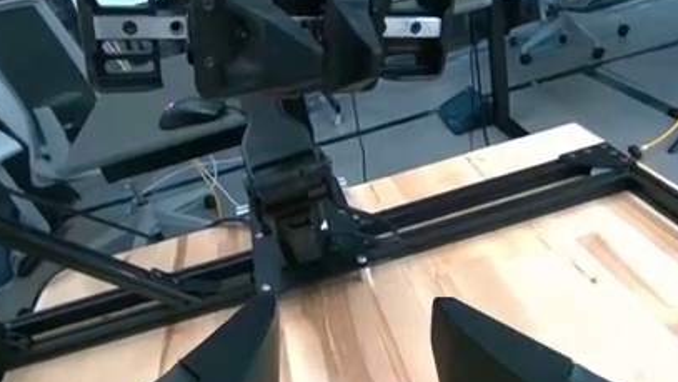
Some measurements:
Q: Can you tell how far the surface at (462, 100) is from the camera? No need to be exact.
A: 2932 mm.
Q: How far is the surface at (452, 92) from the surface at (190, 152)? No need to be exact.
A: 2512 mm.
Q: I want the one farther from the camera, the surface at (642, 189) or the surface at (190, 152).
A: The surface at (190, 152).
Q: How far away from the viewer does the surface at (528, 179) sit? No need to be exact.
A: 646 mm.
Q: Work out how much farther the surface at (452, 92) lies from the camera than the surface at (485, 155) does. No need to be exact.
A: 2475 mm.
